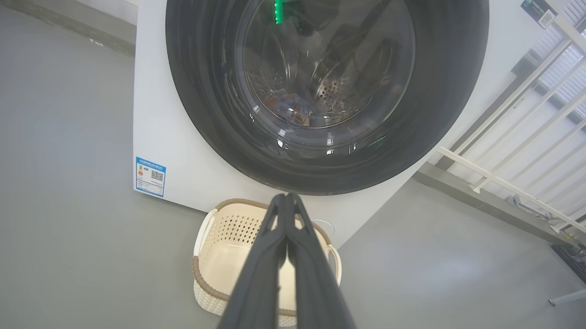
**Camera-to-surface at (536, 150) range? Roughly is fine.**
around 126 centimetres

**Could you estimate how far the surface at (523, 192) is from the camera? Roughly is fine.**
around 143 centimetres

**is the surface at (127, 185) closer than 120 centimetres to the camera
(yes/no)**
yes

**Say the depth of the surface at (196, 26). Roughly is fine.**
around 31 centimetres

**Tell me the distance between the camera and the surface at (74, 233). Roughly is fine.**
around 43 centimetres

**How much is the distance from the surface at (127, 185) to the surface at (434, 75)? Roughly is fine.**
around 71 centimetres

